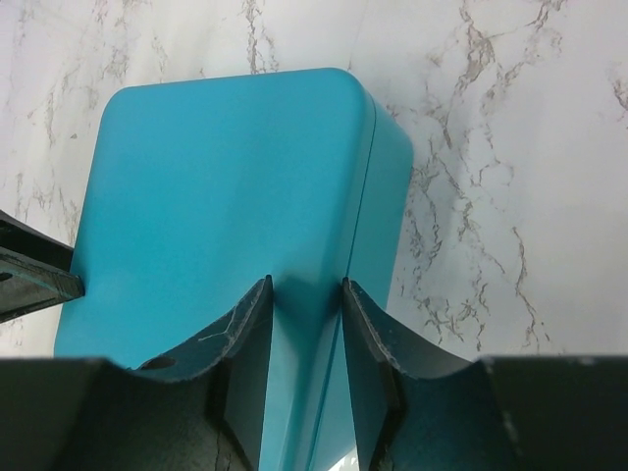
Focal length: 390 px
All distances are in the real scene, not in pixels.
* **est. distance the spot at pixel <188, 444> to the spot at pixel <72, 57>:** 47.7cm.
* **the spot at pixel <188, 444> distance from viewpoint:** 5.6cm.
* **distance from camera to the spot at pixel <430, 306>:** 18.8cm.
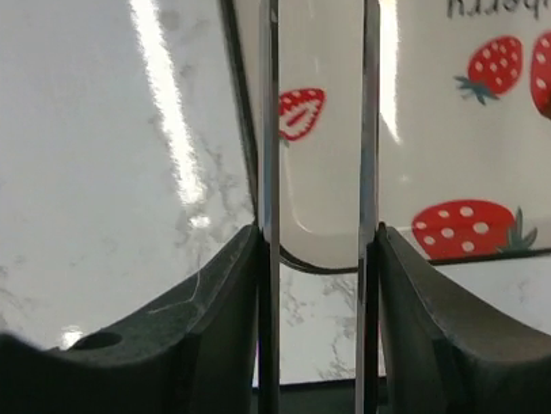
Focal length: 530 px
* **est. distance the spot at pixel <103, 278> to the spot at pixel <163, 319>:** 32.5cm.
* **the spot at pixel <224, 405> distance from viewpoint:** 9.3cm.
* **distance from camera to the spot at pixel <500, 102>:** 30.4cm.
